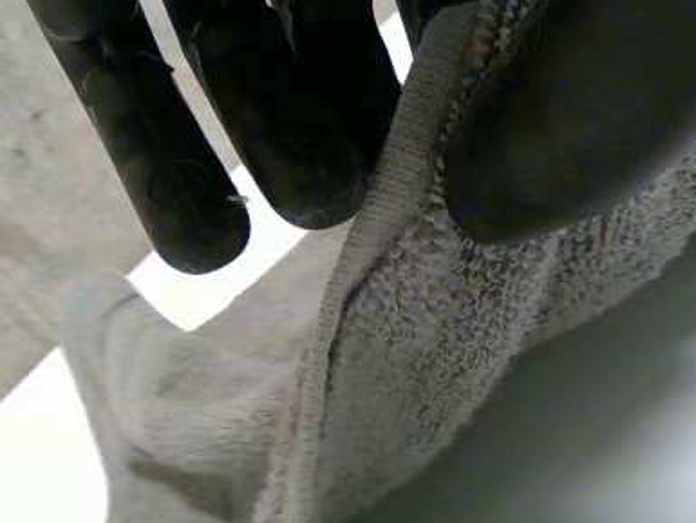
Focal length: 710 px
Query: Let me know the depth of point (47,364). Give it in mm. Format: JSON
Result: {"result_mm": 667}
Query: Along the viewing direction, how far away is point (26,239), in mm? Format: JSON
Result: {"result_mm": 685}
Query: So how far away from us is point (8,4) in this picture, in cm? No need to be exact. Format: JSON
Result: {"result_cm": 69}
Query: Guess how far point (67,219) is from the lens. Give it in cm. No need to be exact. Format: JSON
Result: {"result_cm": 71}
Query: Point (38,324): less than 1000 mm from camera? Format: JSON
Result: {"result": true}
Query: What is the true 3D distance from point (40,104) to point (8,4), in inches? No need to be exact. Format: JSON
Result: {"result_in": 4}
